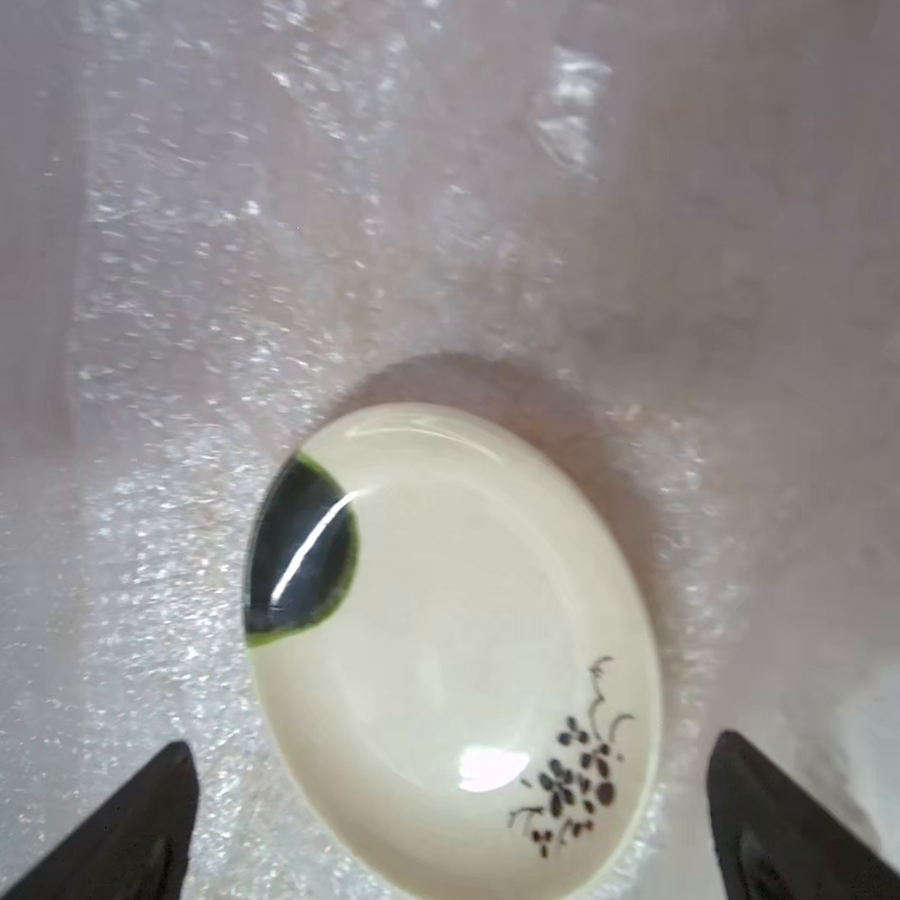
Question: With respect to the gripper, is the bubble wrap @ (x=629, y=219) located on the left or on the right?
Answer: right

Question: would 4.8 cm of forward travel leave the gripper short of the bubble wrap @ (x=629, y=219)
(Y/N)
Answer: Y

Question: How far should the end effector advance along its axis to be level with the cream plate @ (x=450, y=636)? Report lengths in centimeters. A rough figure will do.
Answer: 8

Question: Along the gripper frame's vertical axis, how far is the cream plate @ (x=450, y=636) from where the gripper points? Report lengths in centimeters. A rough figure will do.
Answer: down by 4

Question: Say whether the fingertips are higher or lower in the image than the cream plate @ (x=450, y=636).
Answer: lower

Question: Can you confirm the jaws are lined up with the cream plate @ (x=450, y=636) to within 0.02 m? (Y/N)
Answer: N

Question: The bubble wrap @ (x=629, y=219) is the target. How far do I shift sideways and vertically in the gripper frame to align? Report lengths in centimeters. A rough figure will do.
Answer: right by 5, then up by 8

